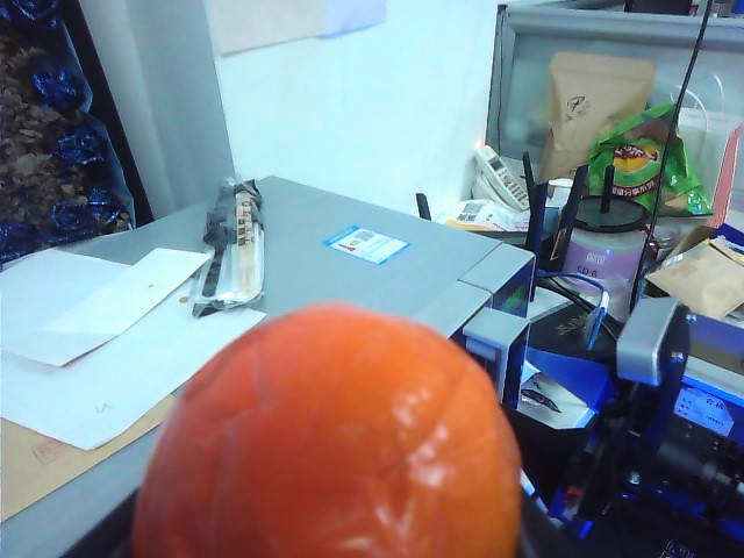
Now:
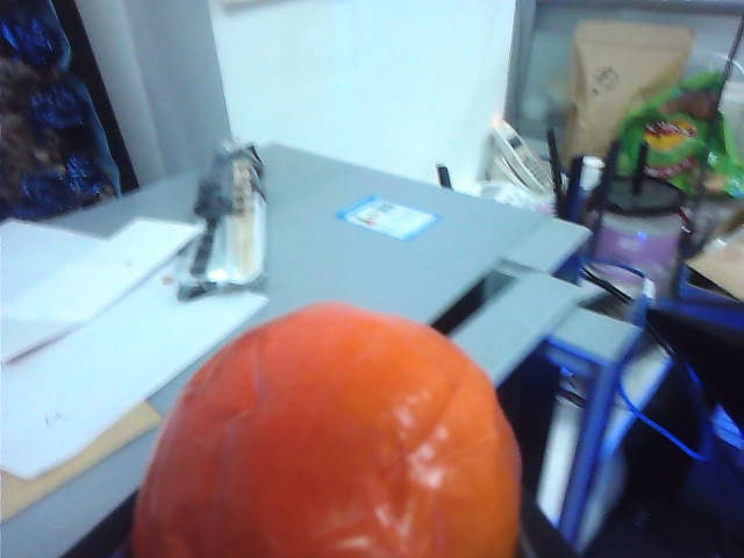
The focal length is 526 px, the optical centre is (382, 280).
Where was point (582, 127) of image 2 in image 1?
[558, 149]
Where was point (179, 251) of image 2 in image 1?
[192, 275]
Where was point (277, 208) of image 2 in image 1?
[273, 237]
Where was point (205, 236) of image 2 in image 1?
[213, 262]
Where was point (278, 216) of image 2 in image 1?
[274, 243]
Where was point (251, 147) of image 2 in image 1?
[251, 181]
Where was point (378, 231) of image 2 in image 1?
[358, 257]
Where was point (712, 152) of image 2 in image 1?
[673, 174]
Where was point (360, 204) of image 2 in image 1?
[344, 232]
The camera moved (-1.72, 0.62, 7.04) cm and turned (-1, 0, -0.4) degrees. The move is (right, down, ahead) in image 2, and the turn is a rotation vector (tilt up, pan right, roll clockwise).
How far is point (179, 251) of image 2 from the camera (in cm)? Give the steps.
Match in image 1: (192, 275)
Lens distortion: small
With the camera's turn undone = (192, 275) rotated by (1, 0, 0.4) degrees = (192, 264)
Shift in x = 192 - 179 = 13 px
Pixels from centre = 192 - 382 = -190 px
Depth = (focal length × move right - pixels from centre × move ahead) / shift = (526 × (-1.72) - (-190) × 7.04) / 13 = (-904.72 - (-1337.6)) / 13 = 432.88 / 13 = 33.3 cm
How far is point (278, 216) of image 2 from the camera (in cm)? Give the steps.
Match in image 1: (274, 243)
Lens distortion: small
With the camera's turn undone = (274, 243) rotated by (1, 0, 0.4) degrees = (274, 233)
Shift in y = 233 - 216 = 17 px
Pixels from centre = 233 - 280 = -47 px
Depth = (focal length × move down - pixels from centre × move ahead) / shift = (526 × 0.62 - (-47) × 7.04) / 17 = (326.12 - (-330.88)) / 17 = 657 / 17 = 38.6 cm
